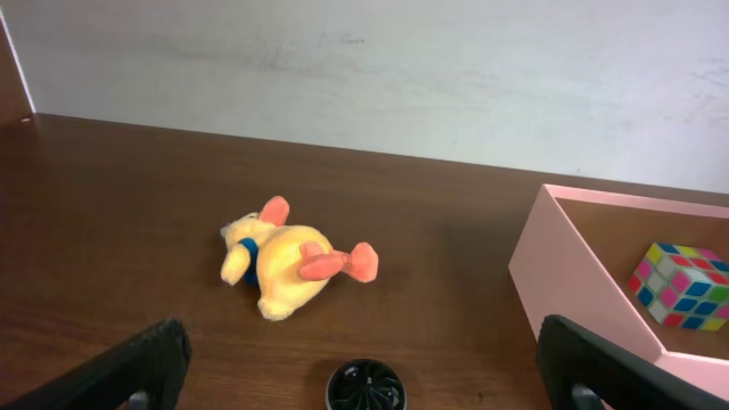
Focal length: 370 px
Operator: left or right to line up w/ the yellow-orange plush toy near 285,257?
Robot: left
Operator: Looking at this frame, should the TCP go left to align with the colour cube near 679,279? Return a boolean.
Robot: false
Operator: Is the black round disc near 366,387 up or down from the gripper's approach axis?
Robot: down
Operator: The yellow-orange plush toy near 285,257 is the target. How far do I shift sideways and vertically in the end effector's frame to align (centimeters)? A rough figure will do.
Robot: left by 6, then down by 10
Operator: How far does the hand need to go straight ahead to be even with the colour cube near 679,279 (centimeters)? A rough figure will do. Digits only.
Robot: 20
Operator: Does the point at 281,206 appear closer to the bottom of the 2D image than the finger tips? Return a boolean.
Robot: false
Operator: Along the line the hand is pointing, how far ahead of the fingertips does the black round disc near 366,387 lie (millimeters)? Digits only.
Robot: 92
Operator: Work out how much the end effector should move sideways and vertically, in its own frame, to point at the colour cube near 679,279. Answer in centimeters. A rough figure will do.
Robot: right by 28, then down by 13
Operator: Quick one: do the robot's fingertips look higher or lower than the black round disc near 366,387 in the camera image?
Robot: higher
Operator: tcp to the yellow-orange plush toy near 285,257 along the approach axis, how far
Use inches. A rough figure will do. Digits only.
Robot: 7
